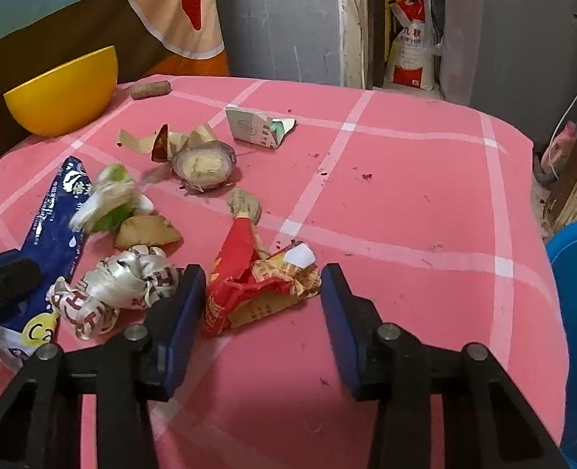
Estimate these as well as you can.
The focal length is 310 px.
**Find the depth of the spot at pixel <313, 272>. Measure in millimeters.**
approx. 121 millimeters

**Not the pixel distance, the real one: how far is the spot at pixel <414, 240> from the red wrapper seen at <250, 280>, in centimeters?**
approx. 7.7 centimeters

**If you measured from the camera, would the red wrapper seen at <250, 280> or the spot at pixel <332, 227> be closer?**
the red wrapper seen at <250, 280>

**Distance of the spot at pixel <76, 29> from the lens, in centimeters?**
approx. 24.4 centimeters

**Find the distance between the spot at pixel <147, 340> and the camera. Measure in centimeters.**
approx. 7.1 centimeters

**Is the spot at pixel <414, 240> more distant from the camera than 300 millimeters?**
no

